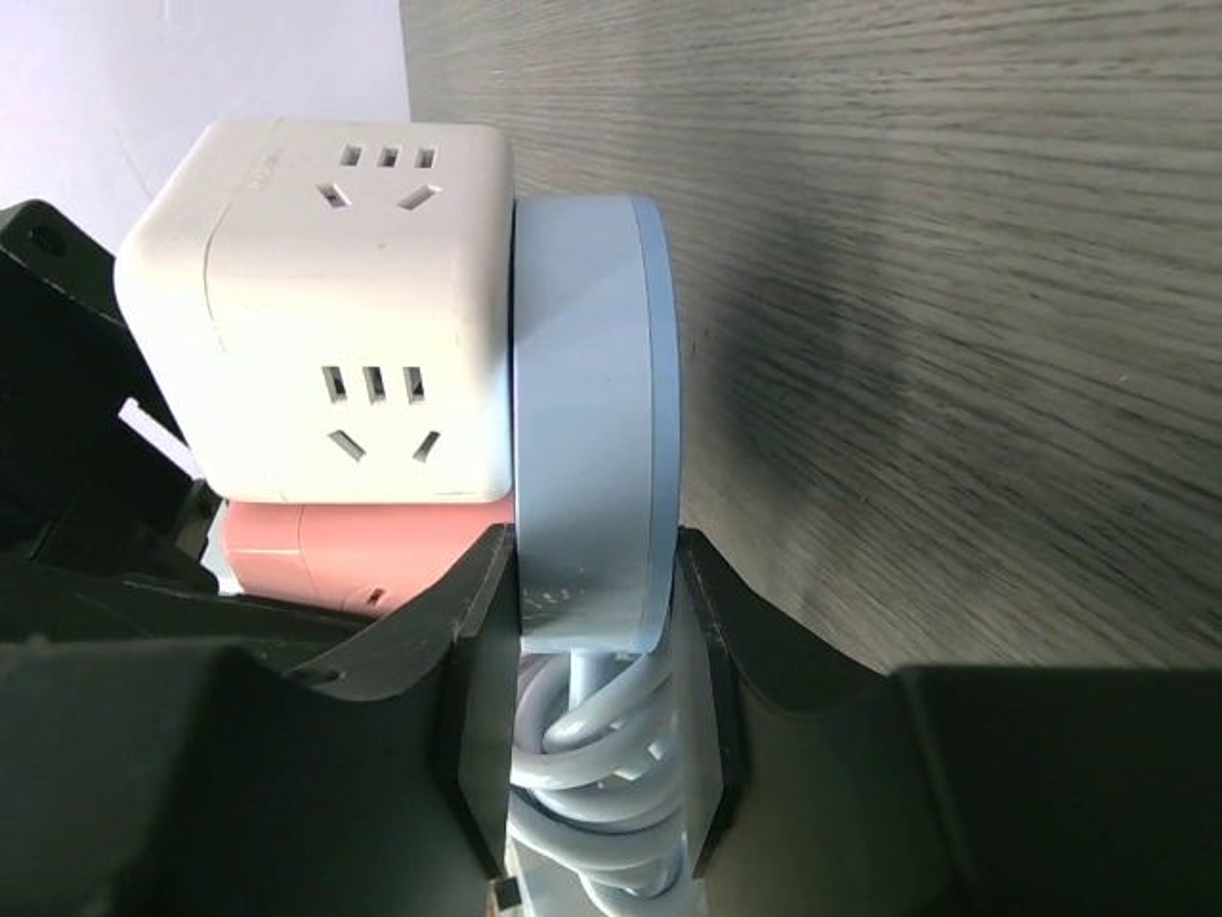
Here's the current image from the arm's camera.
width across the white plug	0.06 m
